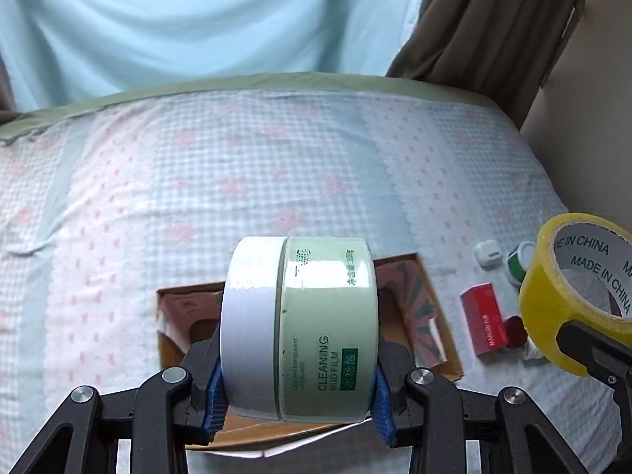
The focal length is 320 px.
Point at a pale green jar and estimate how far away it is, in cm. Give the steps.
Pixel: (299, 327)
Edge pixels: (220, 330), (379, 330)
Apparent size = 379 - 220 = 159 px
Real size ~ 4.5 cm
Depth = focal length * real size / apparent size = 320 * 4.5 / 159 = 9.1 cm
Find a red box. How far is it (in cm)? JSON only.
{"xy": [484, 315], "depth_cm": 40.9}
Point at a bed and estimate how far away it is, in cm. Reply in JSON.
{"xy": [93, 230], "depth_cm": 45.1}
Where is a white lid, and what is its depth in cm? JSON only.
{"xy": [517, 262], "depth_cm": 45.5}
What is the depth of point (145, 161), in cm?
53.1
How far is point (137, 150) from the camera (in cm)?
54.3
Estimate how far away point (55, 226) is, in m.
0.443
